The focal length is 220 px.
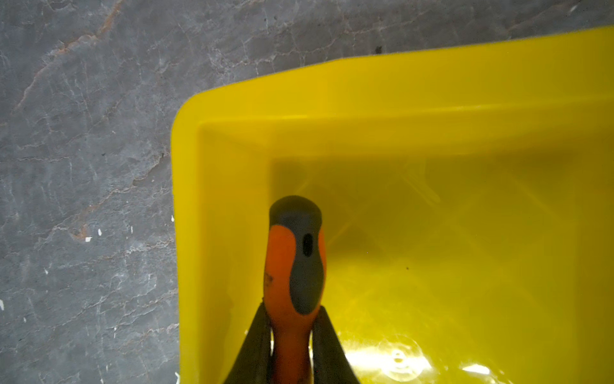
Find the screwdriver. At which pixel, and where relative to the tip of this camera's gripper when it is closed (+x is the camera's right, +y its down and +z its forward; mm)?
[294,266], offset (0, -25, -17)

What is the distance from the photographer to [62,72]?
0.603 ft

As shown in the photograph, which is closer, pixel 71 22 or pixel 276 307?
pixel 276 307

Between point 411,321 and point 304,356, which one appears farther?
point 411,321

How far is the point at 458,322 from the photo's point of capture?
11.8cm

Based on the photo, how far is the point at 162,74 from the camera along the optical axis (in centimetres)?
16.3

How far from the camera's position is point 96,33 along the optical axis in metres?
0.176

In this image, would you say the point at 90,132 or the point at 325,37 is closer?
the point at 325,37

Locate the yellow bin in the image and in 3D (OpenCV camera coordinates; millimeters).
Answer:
(365, 76), at (22, -34, 68)

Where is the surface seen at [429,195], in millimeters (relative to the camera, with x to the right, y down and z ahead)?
(74, 2, 120)

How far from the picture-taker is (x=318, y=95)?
0.233 feet

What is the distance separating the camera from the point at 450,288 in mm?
119

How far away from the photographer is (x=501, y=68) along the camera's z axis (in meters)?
0.062

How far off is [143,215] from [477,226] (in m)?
0.224

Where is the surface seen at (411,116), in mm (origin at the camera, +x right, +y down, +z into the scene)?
(36, -22, 68)

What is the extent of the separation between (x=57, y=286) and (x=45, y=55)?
7.50 inches

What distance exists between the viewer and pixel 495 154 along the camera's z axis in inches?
4.45

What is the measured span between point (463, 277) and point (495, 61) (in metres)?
0.102

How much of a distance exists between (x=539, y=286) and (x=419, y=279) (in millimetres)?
56
